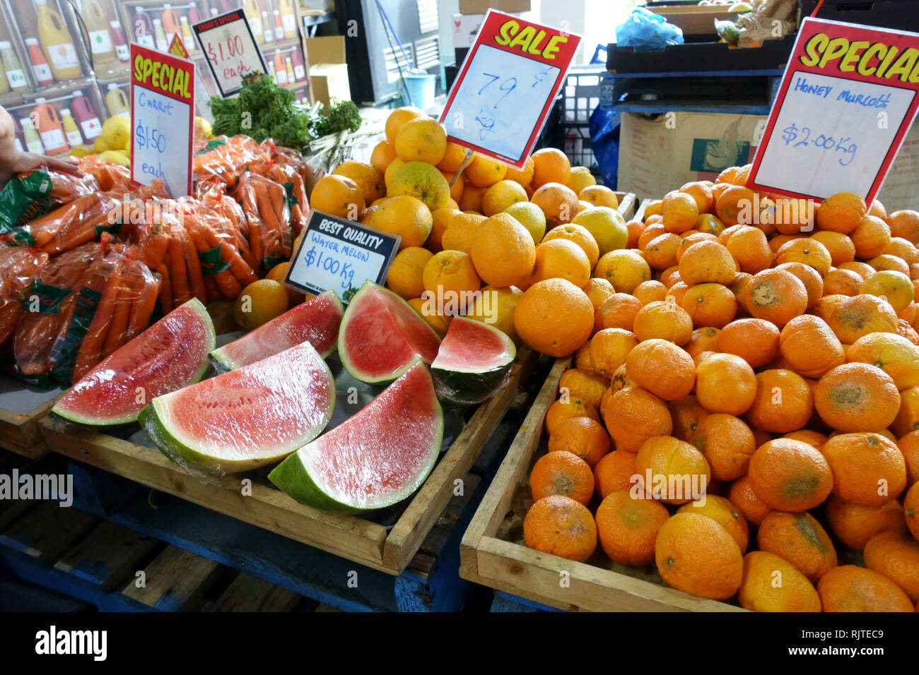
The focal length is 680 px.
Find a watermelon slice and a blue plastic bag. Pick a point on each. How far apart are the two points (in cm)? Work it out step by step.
Watermelon slice: pixel (244, 413), depth ≈ 93.3 cm
Blue plastic bag: pixel (647, 31), depth ≈ 205.8 cm
Gap in the image plane ≈ 135.5 cm
Depth gap = 205.8 - 93.3 = 112.5 cm
Straight-line distance = √(gap in the image plane² + depth gap²) = √(135.5² + 112.5²) = 176.1 cm
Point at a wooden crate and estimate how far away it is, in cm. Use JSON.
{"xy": [288, 510], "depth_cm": 86.1}
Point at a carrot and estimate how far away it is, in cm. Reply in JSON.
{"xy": [194, 268], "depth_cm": 123.9}
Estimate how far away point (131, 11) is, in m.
2.632
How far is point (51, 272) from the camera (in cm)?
111.9
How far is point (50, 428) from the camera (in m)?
1.014
